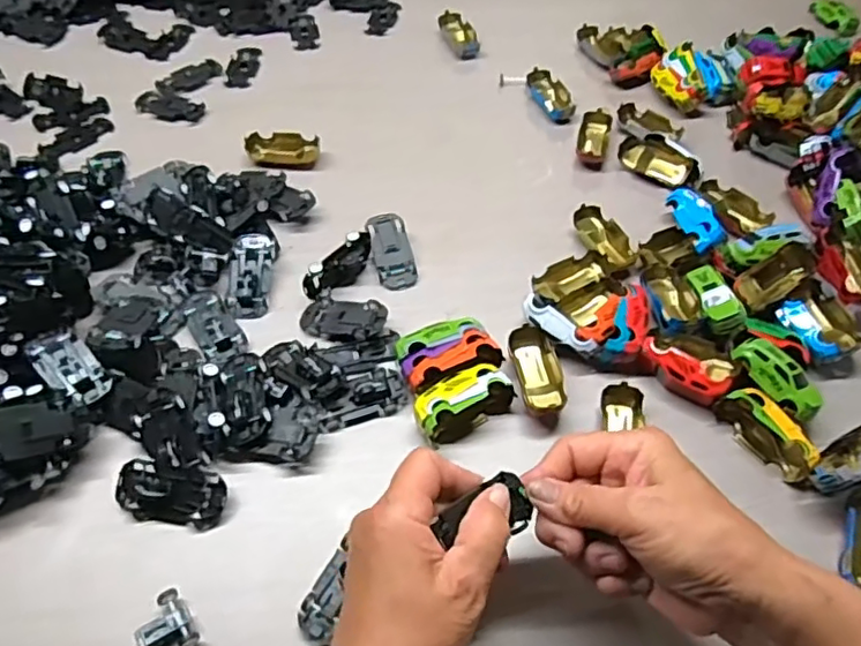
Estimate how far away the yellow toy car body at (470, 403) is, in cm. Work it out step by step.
Edge pixels: (418, 427), (509, 378)
Real size: about 6.8 cm
Size in the image = sqrt((509 - 418)^2 + (427 - 378)^2) = 103 px
Focal length: about 660 px
Distance from the camera = focal length * real size / size in the image = 660 * 6.8 / 103 = 43.6 cm
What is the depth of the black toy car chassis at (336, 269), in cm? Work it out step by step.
Edge pixels: (303, 291), (370, 235)
Real size: about 6.7 cm
Size in the image = sqrt((370 - 303)^2 + (291 - 235)^2) = 87 px
Distance from the camera = focal length * real size / size in the image = 660 * 6.7 / 87 = 50.8 cm
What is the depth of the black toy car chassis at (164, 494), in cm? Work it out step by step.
Edge pixels: (116, 484), (226, 502)
Real size: about 6.8 cm
Size in the image = sqrt((226 - 116)^2 + (502 - 484)^2) = 111 px
Distance from the camera = focal length * real size / size in the image = 660 * 6.8 / 111 = 40.4 cm
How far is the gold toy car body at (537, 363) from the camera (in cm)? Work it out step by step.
Edge pixels: (524, 324), (552, 413)
Real size: about 6.4 cm
Size in the image = sqrt((552 - 524)^2 + (413 - 324)^2) = 93 px
Distance from the camera = focal length * real size / size in the image = 660 * 6.4 / 93 = 45.4 cm
